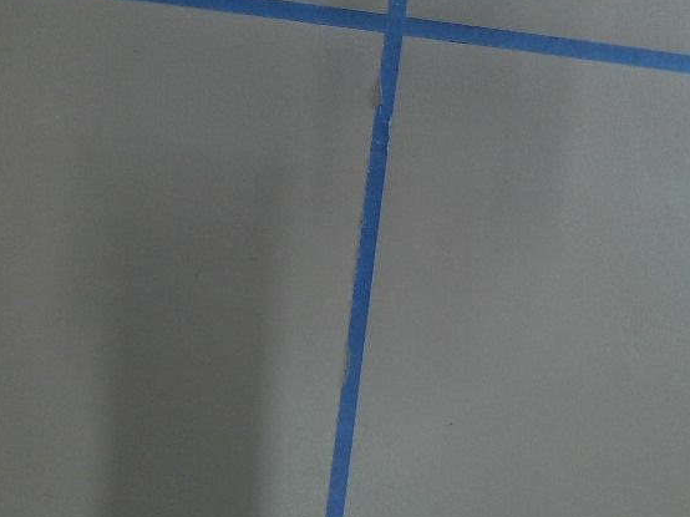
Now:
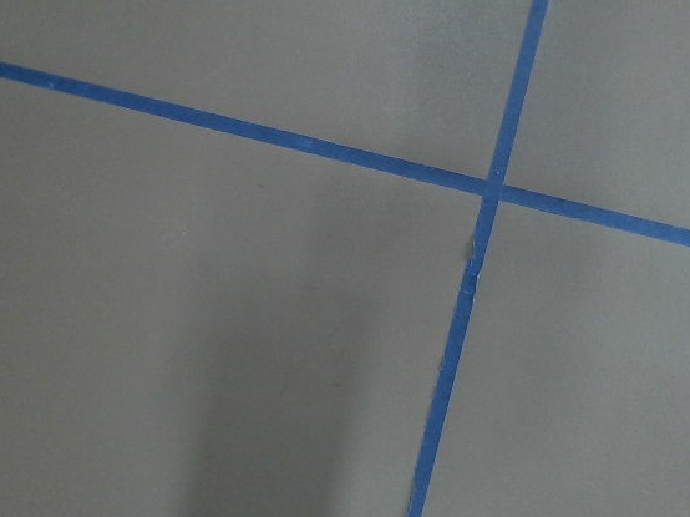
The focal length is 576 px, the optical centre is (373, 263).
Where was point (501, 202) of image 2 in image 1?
[405, 37]
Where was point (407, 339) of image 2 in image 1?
[322, 201]
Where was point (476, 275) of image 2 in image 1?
[387, 123]
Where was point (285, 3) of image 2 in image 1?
out of view
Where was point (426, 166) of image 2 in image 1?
[317, 6]
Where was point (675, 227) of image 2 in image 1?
[593, 43]
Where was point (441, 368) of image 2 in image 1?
[362, 226]
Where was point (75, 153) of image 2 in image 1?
out of view
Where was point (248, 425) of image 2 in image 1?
[166, 313]
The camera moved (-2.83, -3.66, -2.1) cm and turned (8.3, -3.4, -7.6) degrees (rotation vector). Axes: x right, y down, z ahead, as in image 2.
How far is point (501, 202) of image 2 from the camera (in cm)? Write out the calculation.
In image 1: (405, 37)
Lens distortion: small
Without the rotation = (405, 37) rotated by (-8.3, 3.4, 7.6) degrees = (460, 135)
Parallax in y = 135 - 202 = -67 px
Pixels from centre = 135 - 263 = -128 px
Depth = (focal length * move down - pixels from centre * move ahead) / parallax = (576 * (-3.66) - (-128) * (-2.1)) / (-67) = (-2108.16 - 268.8) / (-67) = -2376.96 / (-67) = 35.5 cm
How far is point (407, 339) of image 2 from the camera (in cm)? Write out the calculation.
In image 1: (322, 201)
Lens distortion: small
Without the rotation = (322, 201) rotated by (-8.3, 3.4, 7.6) degrees = (360, 281)
Parallax in y = 281 - 339 = -58 px
Pixels from centre = 281 - 263 = 18 px
Depth = (focal length * move down - pixels from centre * move ahead) / parallax = (576 * (-3.66) - 18 * (-2.1)) / (-58) = (-2108.16 - (-37.8)) / (-58) = -2070.36 / (-58) = 35.7 cm
